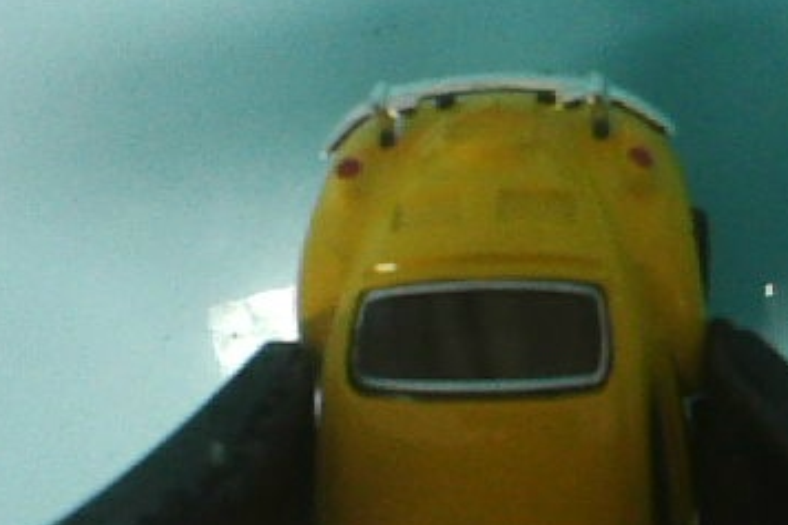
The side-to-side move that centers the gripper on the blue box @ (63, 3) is 6.5cm left.
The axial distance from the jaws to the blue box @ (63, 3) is 6.5cm.
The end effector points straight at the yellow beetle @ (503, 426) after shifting 0.0cm right and 1.1cm up.
